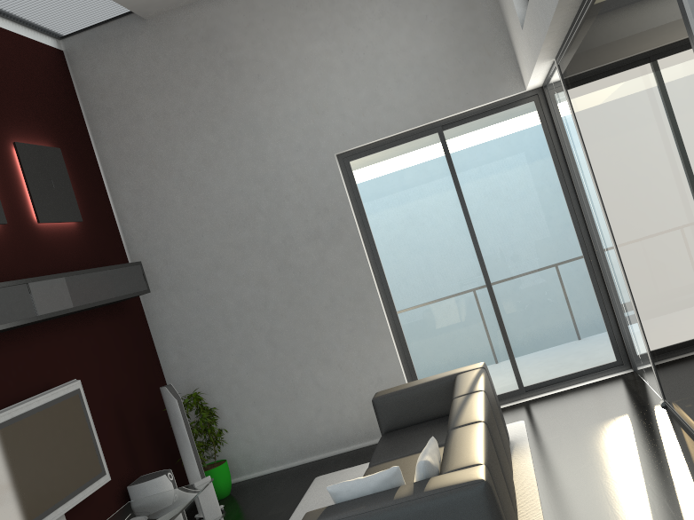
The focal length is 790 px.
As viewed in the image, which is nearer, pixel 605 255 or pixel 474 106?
pixel 605 255

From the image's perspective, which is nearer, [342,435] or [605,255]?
[605,255]

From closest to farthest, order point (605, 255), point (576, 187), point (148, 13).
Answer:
1. point (605, 255)
2. point (576, 187)
3. point (148, 13)

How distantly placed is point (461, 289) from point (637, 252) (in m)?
2.54

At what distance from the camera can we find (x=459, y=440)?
4153 millimetres

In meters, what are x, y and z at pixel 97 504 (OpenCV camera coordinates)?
(-1.88, 1.84, 6.08)

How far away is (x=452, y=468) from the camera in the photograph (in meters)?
3.76

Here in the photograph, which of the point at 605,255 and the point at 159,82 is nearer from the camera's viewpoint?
the point at 605,255

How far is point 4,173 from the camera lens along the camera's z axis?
20.3ft

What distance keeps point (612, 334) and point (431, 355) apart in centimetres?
167

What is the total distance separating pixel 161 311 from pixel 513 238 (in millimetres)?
3442

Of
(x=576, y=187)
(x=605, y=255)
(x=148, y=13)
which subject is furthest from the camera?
(x=148, y=13)

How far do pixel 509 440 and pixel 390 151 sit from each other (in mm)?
2847

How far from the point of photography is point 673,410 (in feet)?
18.0

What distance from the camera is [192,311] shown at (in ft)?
25.2

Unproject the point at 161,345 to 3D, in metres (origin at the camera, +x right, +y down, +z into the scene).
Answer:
(-1.79, 0.83, 7.75)

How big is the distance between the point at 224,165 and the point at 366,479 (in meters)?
4.39

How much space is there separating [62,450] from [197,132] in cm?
328

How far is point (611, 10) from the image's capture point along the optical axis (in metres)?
3.58

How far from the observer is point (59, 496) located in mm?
5350

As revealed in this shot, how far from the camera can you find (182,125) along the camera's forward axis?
7579 millimetres

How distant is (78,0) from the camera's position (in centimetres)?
693

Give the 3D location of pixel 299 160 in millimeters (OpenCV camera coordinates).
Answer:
(-445, -941, 7404)
